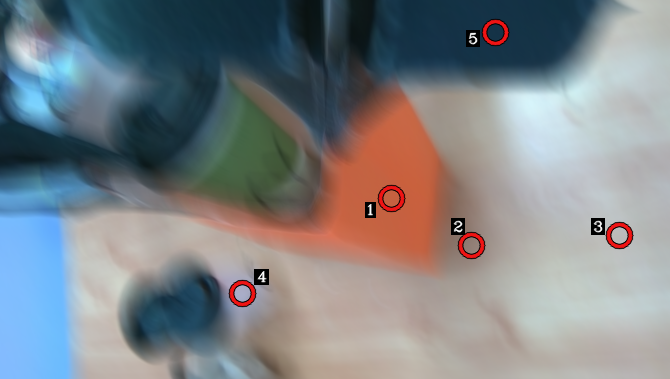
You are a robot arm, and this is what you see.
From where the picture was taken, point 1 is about twenty-two centimetres away.
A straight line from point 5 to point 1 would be nineteen centimetres long.
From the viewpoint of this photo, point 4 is forty-one centimetres away.
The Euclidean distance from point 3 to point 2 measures thirteen centimetres.
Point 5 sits three centimetres from the camera.
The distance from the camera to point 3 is thirty-one centimetres.
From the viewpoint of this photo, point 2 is thirty-six centimetres away.
